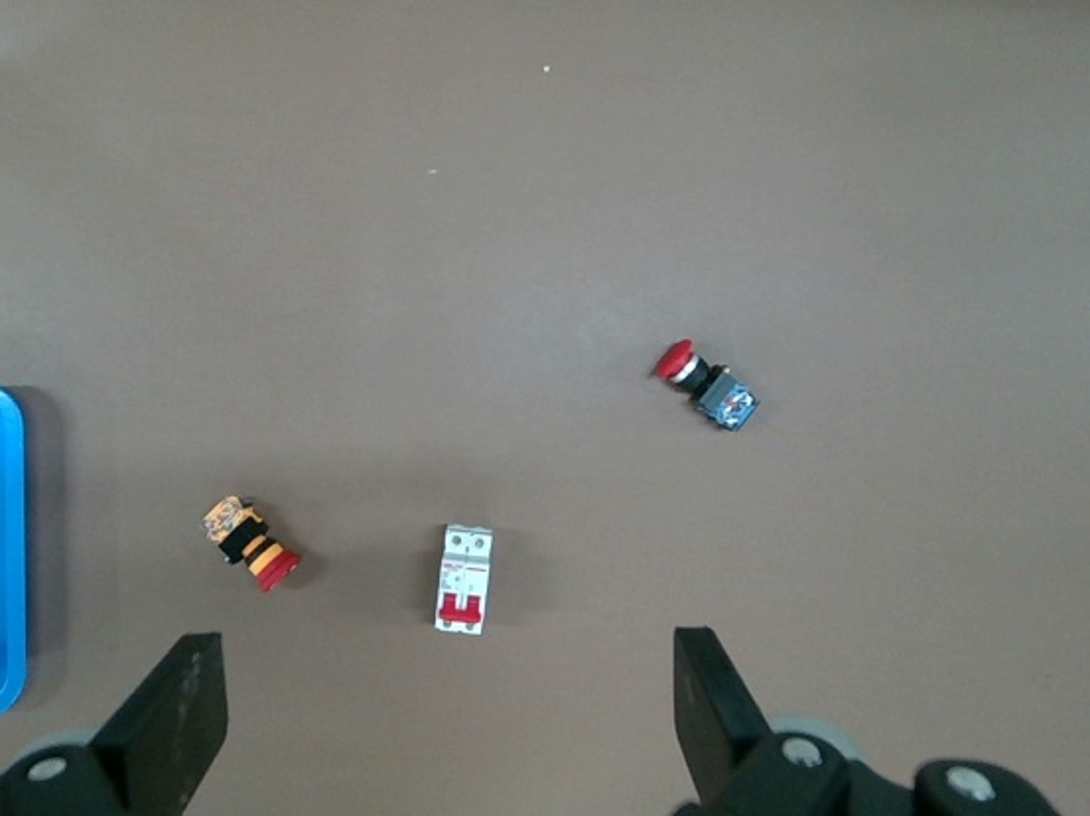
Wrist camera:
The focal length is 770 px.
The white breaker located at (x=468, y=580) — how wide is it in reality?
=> 3.6 cm.
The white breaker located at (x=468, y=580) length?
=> 7.9 cm.
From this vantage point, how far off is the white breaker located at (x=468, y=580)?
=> 56.1 cm.
